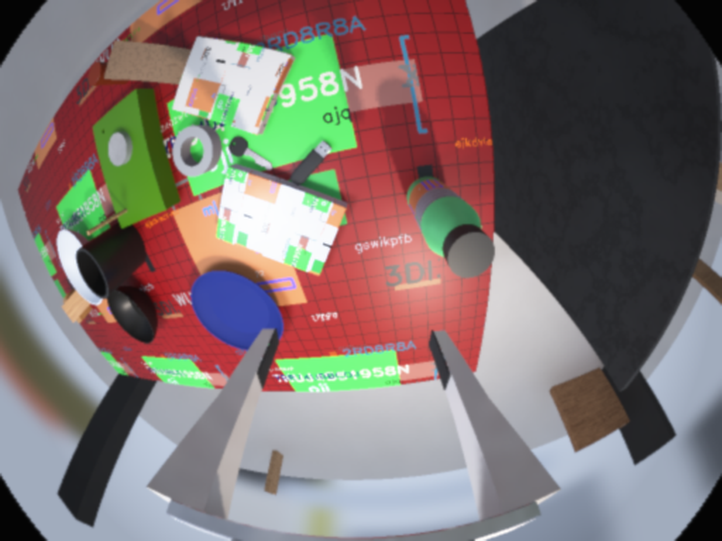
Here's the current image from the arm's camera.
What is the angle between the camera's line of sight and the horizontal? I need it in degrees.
59
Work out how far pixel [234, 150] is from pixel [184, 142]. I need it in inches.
2.4
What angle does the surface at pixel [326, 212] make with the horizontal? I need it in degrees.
0
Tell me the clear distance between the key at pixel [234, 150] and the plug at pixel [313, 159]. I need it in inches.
0.9
